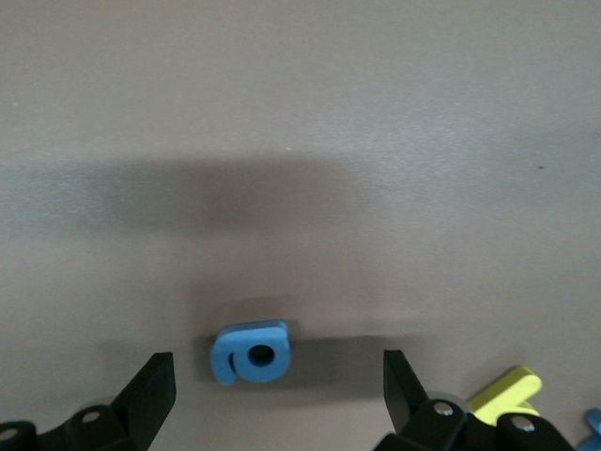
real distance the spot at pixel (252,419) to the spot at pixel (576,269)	6 in.
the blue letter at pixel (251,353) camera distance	6 in.
